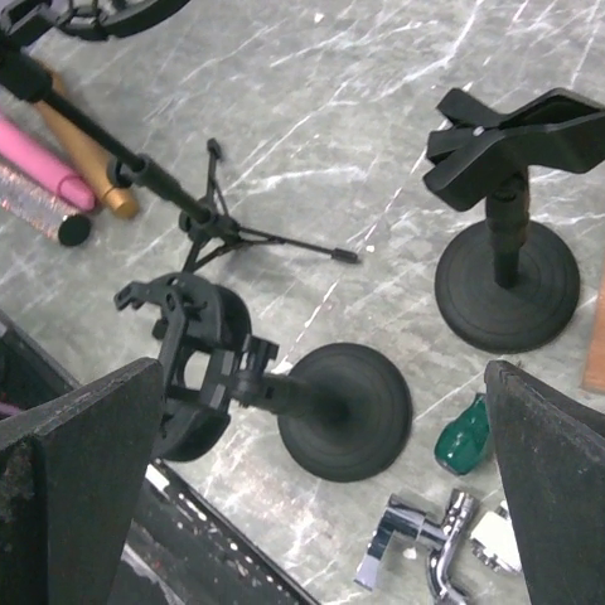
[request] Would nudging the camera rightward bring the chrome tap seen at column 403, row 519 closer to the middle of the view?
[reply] yes
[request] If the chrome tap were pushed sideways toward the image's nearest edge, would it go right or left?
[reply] right
